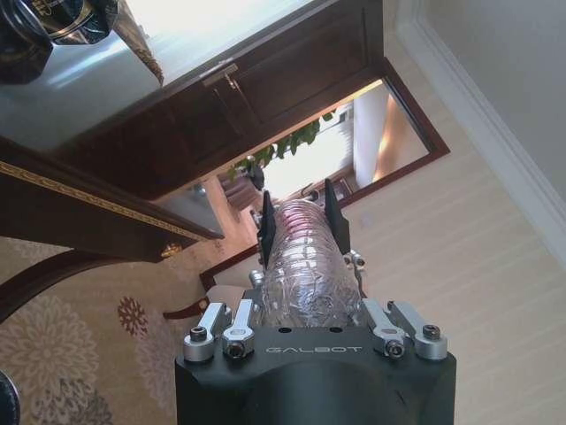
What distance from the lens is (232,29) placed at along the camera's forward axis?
191.2 cm

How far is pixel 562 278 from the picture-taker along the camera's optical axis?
2.166 m

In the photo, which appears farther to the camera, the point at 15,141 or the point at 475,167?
the point at 475,167

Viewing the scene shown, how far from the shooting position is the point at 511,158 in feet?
7.576

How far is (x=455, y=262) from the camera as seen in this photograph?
226.0 centimetres

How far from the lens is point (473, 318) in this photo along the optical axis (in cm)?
220.5

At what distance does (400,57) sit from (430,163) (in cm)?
83.0

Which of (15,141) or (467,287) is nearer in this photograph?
(15,141)

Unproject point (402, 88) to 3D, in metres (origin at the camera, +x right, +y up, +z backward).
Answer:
(0.852, 0.902, -2.461)

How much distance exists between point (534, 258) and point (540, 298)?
25.6 cm

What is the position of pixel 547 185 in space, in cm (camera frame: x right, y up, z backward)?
(172.0, 19.9, -223.5)

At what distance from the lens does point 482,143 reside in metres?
2.353

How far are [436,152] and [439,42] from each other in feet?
2.769

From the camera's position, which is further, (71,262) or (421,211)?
(421,211)

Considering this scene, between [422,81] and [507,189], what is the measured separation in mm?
947

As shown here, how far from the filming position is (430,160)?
2.373m

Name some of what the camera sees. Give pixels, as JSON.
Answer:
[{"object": "ribbed bottle", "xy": [305, 284]}]

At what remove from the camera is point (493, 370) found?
7.081 feet
